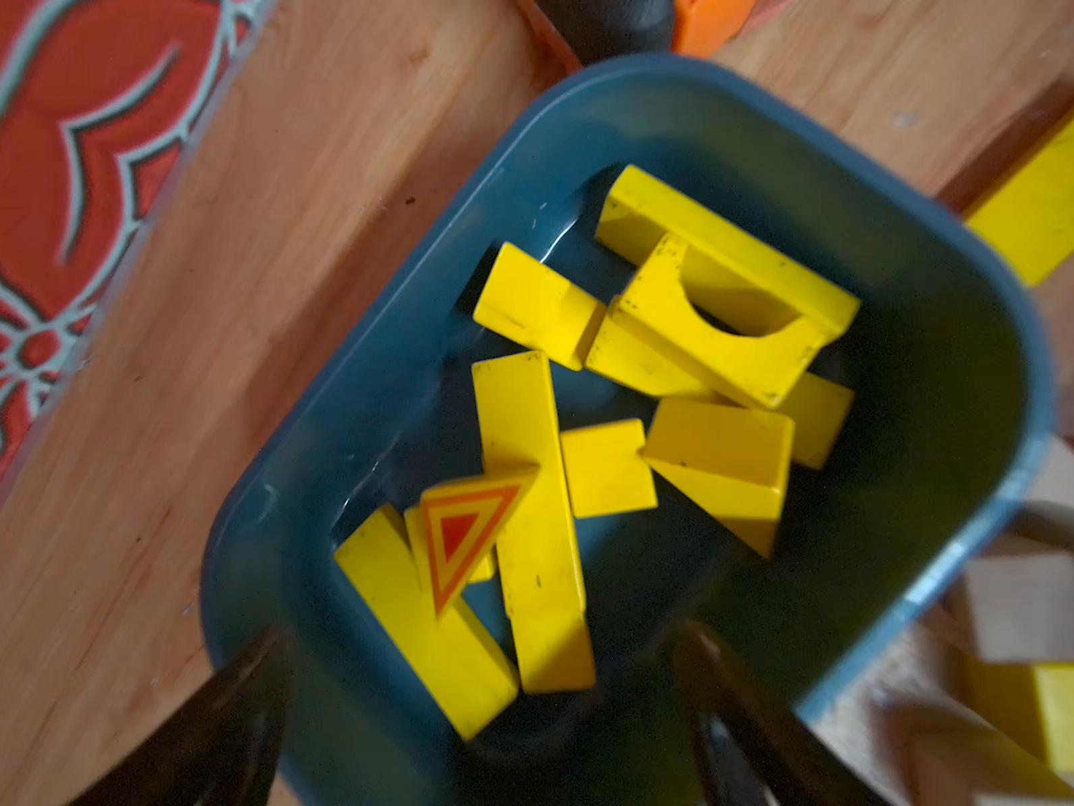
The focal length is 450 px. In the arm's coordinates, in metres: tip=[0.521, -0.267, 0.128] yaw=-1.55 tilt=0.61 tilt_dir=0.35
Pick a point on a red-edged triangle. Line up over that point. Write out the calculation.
Red-edged triangle: at (463, 537)
Going straight down, the gripper lands at: (525, 558)
Error right in the image ≈ -0.016 m
Error up in the image ≈ 0.012 m
Image right, in the arm's axes = (cos(yaw), sin(yaw)) = (cos(-1.55), sin(-1.55)) = (0.021, -1.000)
Image up, in the arm's axes = (-sin(yaw), cos(yaw)) = (1.000, 0.021)
Move = error right * image right + error up * image up = -0.016 * (0.021, -1.000) + 0.012 * (1.000, 0.021) = (0.012, 0.016) m
New position = tip + move = (0.521, -0.267) + (0.012, 0.016) = (0.533, -0.251) m
Length of the move = sqrt(0.012^2 + 0.016^2) = 0.02000 m
Lined up to begin with (within 0.02 m)? 0.02000 >= 0.02, so no
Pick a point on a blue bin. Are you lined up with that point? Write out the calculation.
Blue bin: at (387, 293)
Going straight down, the gripper lands at: (525, 558)
Error right in the image ≈ -0.039 m
Error up in the image ≈ 0.086 m
Image right, in the arm's axes = (cos(yaw), sin(yaw)) = (cos(-1.55), sin(-1.55)) = (0.021, -1.000)
Image up, in the arm's axes = (-sin(yaw), cos(yaw)) = (1.000, 0.021)
Move = error right * image right + error up * image up = -0.039 * (0.021, -1.000) + 0.086 * (1.000, 0.021) = (0.085, 0.041) m
New position = tip + move = (0.521, -0.267) + (0.085, 0.041) = (0.606, -0.226) m
Length of the move = sqrt(0.085^2 + 0.041^2) = 0.094 m
Lined up (within 0.02 m)? 0.094 >= 0.02, so no
